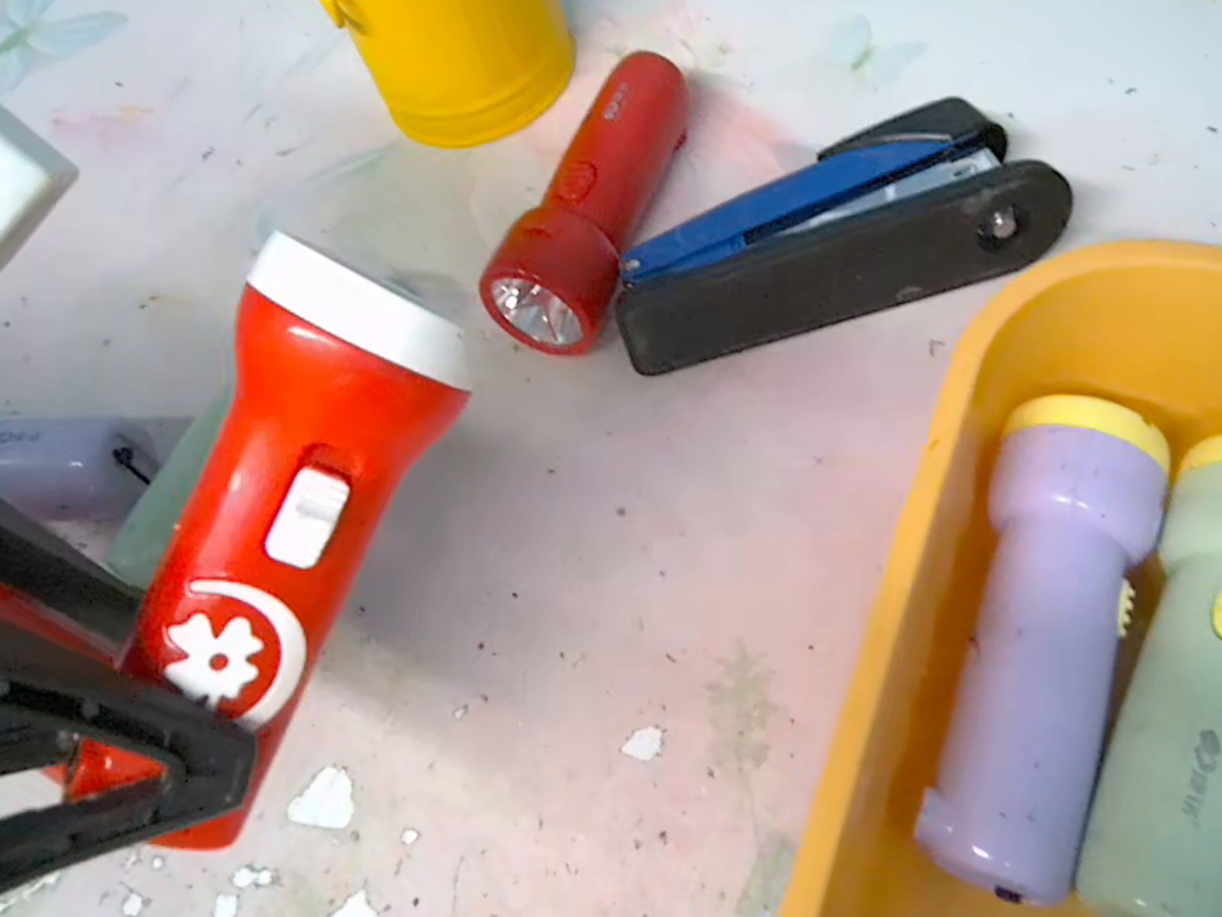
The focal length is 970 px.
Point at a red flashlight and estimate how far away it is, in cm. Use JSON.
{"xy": [552, 270], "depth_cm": 34.1}
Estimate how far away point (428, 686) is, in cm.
31.7
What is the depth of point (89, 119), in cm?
51.5
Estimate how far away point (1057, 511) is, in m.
0.263
